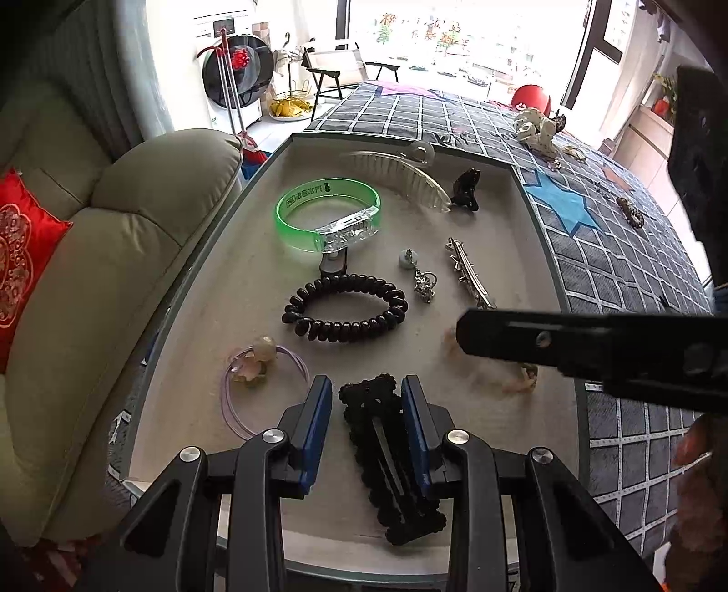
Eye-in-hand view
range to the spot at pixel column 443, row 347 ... 0.15 m.
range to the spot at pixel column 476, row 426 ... 0.13 m.
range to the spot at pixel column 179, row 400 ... 0.12 m.
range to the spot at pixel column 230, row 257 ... 0.16 m.
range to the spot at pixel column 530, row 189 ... 0.26 m.
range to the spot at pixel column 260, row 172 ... 0.19 m.
